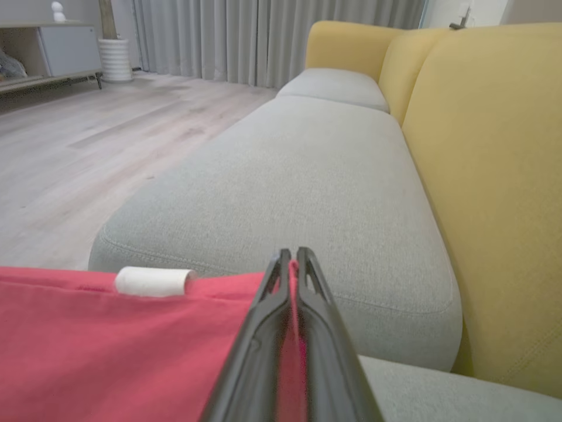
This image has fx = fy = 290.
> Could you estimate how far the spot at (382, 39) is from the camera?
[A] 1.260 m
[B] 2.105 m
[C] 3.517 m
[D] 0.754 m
B
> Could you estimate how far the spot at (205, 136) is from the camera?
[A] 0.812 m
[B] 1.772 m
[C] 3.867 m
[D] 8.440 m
B
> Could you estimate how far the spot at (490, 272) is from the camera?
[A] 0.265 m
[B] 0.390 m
B
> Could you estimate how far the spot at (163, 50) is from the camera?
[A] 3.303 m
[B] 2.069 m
A
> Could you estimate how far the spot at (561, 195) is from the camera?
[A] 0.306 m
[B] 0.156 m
A
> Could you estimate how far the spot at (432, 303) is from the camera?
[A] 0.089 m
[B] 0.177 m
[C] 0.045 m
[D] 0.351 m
D
